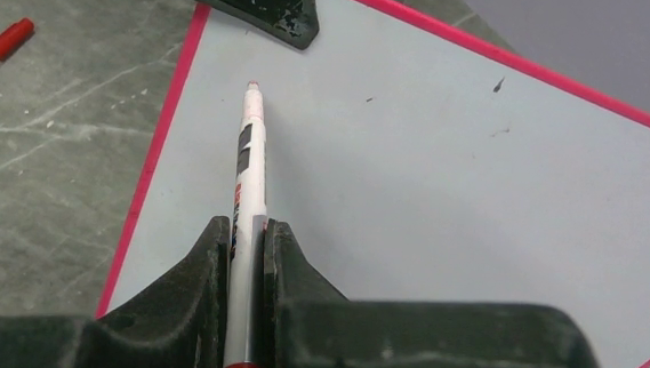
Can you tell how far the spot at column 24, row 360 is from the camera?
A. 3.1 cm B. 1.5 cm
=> A
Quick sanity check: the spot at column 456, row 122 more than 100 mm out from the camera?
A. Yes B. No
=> A
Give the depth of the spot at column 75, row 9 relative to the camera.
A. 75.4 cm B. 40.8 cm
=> B
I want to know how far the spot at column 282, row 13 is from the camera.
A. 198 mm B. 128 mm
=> A
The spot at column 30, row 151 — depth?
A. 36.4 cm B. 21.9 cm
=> A
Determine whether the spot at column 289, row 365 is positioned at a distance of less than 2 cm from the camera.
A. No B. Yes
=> A
